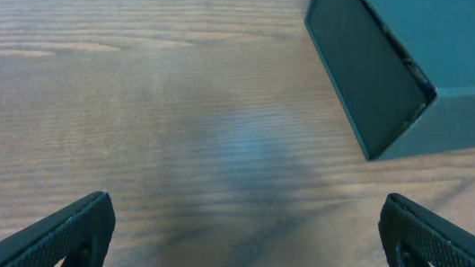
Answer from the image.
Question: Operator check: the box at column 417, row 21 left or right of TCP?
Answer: right

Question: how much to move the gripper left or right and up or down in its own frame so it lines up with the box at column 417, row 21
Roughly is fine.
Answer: right by 12 cm; up by 4 cm

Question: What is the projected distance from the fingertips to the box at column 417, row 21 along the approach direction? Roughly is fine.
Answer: about 14 cm

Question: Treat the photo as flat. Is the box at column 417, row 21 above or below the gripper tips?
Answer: above

